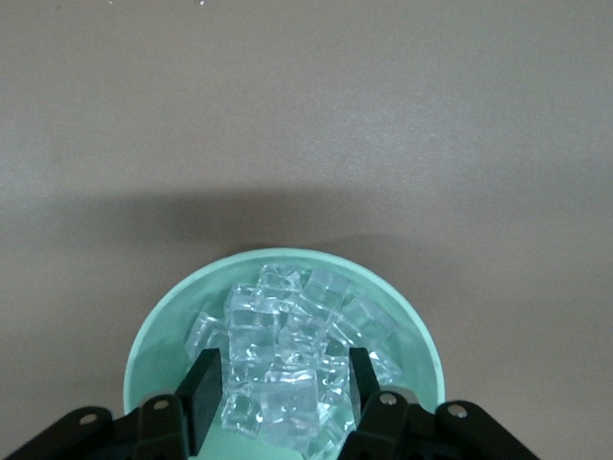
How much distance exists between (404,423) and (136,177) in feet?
0.56

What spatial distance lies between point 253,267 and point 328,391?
7.4cm

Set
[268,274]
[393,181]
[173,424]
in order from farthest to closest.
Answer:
[393,181]
[268,274]
[173,424]

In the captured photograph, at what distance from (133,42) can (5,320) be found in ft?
0.55

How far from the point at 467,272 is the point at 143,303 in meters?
0.18

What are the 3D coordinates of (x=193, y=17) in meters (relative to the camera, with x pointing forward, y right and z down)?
(0.183, -0.057, -0.107)

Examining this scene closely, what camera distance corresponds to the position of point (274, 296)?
0.18 metres

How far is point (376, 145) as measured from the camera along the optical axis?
0.19 metres

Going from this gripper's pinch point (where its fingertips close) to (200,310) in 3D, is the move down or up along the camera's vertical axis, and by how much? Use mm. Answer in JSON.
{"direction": "up", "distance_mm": 22}

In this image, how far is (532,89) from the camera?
188 millimetres

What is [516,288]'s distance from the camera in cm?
20.3

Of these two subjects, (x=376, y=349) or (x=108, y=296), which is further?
(x=108, y=296)

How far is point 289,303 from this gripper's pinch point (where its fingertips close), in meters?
0.03

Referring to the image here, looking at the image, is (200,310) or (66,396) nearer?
(200,310)

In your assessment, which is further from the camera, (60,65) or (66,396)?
(66,396)

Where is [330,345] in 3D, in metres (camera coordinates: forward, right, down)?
(0.182, 0.011, 0.056)

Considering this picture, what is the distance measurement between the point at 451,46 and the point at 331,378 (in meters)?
0.18

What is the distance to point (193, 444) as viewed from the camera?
0.12 metres

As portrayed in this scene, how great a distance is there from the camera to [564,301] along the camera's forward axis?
0.20 meters

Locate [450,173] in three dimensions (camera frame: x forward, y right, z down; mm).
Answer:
(194, 75, -30)

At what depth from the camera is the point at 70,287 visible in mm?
203

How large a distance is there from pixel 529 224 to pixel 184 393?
18.6 cm

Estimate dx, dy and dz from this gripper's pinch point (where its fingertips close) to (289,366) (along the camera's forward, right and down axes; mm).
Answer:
(19, 1, 7)

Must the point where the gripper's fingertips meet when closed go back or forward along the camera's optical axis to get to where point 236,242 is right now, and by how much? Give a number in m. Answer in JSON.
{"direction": "forward", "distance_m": 0.036}

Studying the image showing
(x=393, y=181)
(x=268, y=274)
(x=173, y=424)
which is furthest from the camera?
(x=393, y=181)

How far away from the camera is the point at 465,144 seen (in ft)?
0.63

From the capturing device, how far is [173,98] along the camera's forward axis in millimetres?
189
